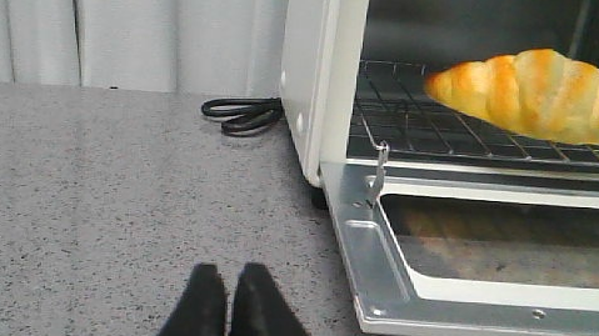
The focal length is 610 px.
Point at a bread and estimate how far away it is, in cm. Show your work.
Position in the image: (544, 95)
Opposite edges: (524, 135), (539, 50)
Span in the image = √((539 − 524)² + (135 − 50)²) = 86 px
Physical span ≈ 5.4 cm
Distance = focal length × physical span / span in the image = 610 × 5.4 / 86 = 38.3 cm
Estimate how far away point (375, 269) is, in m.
0.311
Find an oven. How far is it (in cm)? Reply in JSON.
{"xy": [483, 232], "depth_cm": 42.7}
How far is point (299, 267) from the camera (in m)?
0.373
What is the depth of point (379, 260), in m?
0.318
